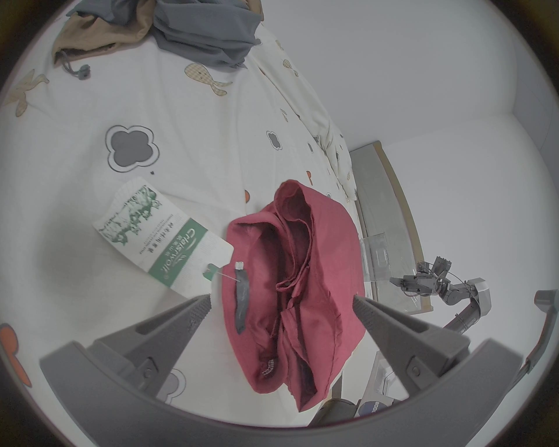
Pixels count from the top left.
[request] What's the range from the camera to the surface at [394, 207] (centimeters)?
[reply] 98.9 cm
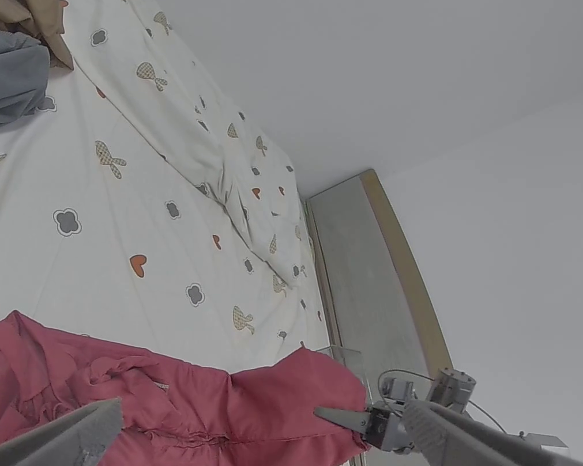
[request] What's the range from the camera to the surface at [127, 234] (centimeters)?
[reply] 47.7 cm
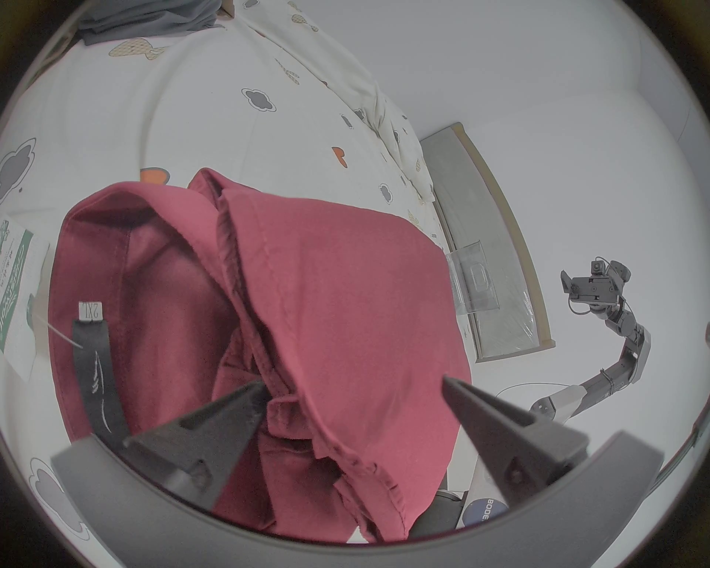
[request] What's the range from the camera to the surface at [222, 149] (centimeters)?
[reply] 11.2 cm
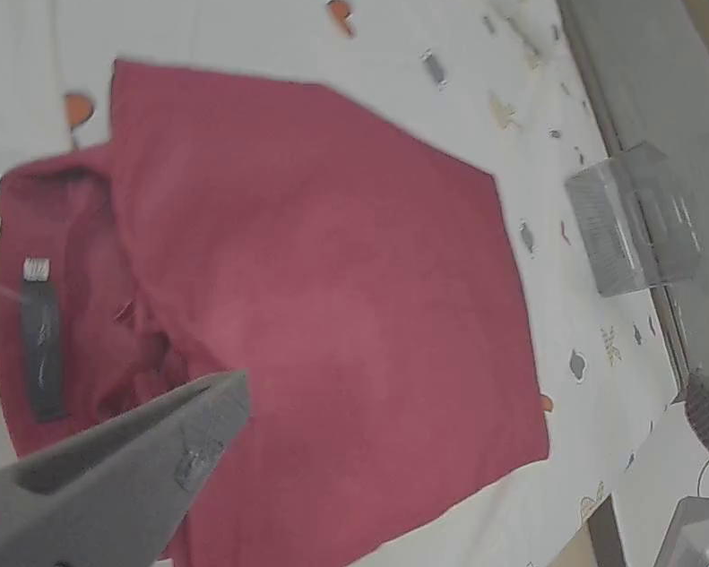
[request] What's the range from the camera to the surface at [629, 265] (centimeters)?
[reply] 65.2 cm
